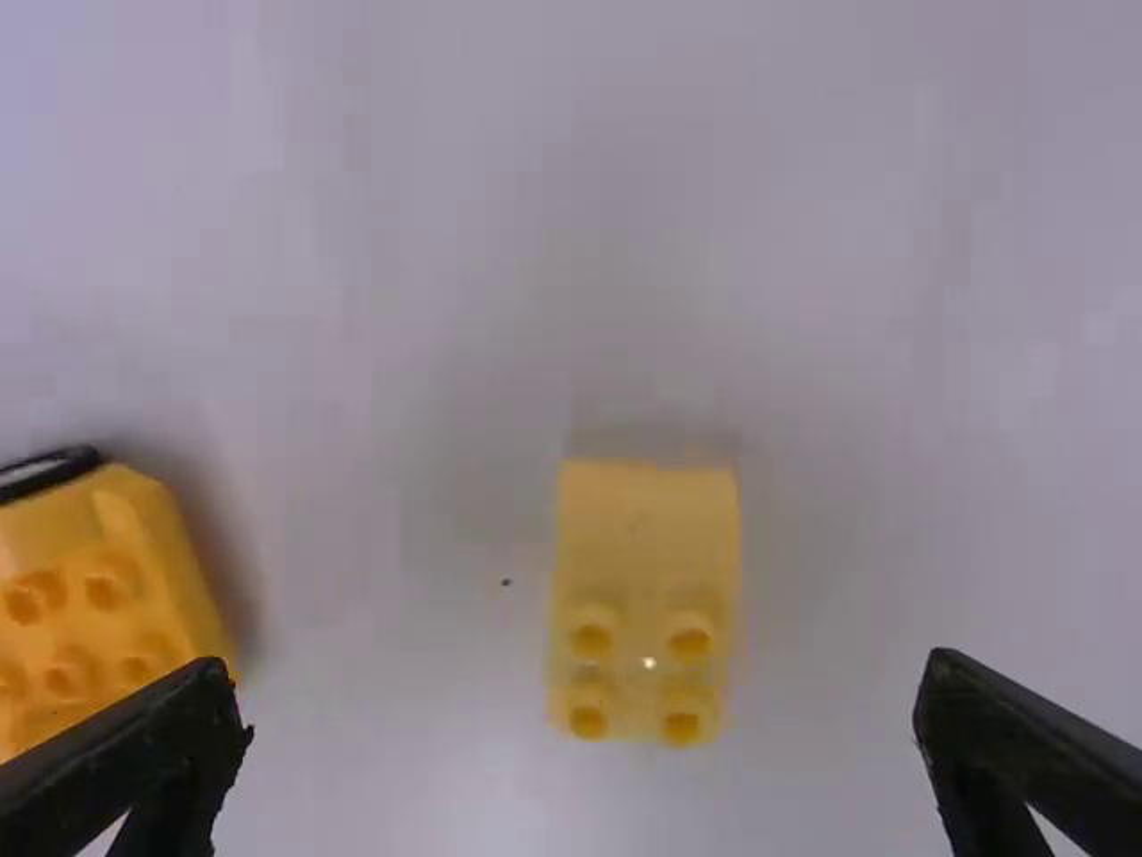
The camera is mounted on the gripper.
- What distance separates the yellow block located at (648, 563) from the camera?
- 12.0 cm from the camera.
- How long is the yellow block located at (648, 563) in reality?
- 4.8 cm, roughly.
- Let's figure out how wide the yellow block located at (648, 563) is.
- Just about 3.1 cm.
